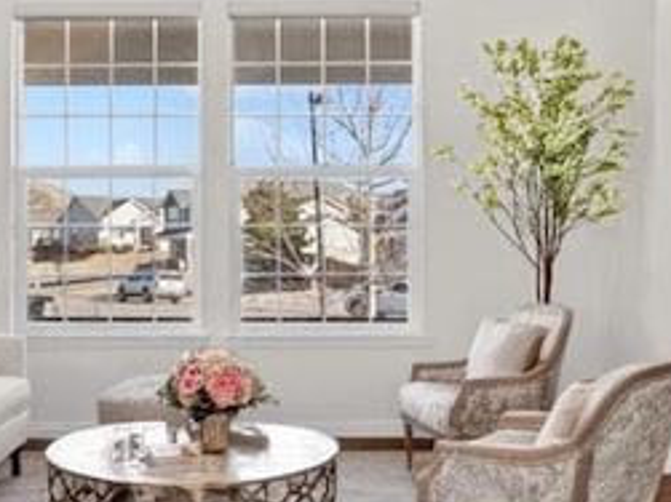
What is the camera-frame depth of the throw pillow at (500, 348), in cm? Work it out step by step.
Opposite edges: (469, 351), (540, 350)
Actual size parallel to the image plane ≈ 34.3 cm
Apparent size = sqrt((540 - 469)^2 + (351 - 350)^2) = 71 px
Focal length ≈ 830 px
Distance = focal length * actual size / apparent size = 830 * 34.3 / 71 = 401.0 cm
